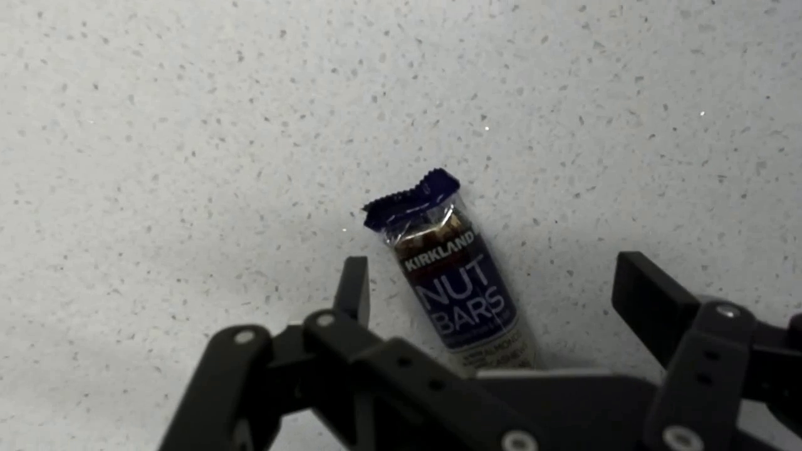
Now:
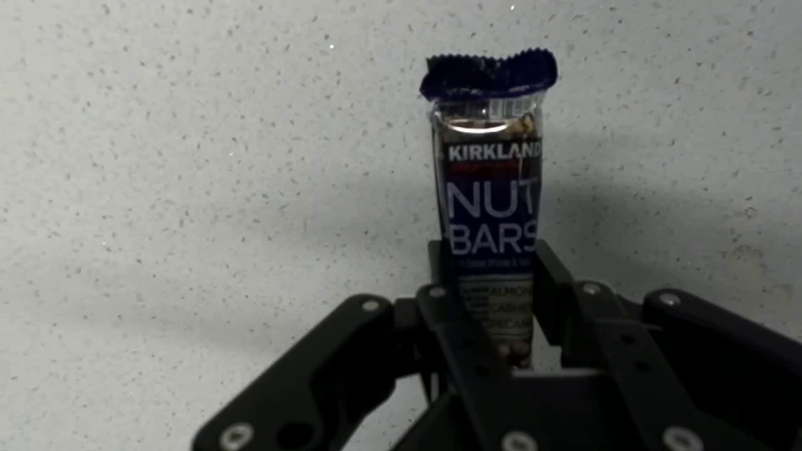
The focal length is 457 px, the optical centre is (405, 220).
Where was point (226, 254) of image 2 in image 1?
hidden
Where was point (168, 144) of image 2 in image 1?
[274, 209]
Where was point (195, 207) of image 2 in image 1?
[288, 283]
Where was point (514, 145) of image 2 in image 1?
moved
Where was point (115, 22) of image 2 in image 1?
[248, 70]
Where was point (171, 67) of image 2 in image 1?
[299, 125]
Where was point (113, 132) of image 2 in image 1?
[214, 187]
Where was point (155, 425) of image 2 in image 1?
out of view
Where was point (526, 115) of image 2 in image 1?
moved
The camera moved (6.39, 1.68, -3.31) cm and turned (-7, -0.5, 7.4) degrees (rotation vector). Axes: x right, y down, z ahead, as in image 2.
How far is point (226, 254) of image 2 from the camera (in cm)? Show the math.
Match in image 1: hidden, so can't triangulate
Estimated depth ≈ 25.6 cm
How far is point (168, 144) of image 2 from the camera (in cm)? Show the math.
Match in image 1: (274, 209)
Lens distortion: small
Corrected for the turn = (274, 209) rotated by (7, 0.5, -7.4) degrees = (273, 170)
Shift in x = 273 - 168 = 105 px
Pixels from centre = 273 - 405 = -132 px
Depth = (focal length × move right - pixels from centre × move ahead) / shift = (457 × 6.39 - (-132) × (-3.31)) / 105 = (2920.23 - 436.92) / 105 = 2483.31 / 105 = 23.7 cm
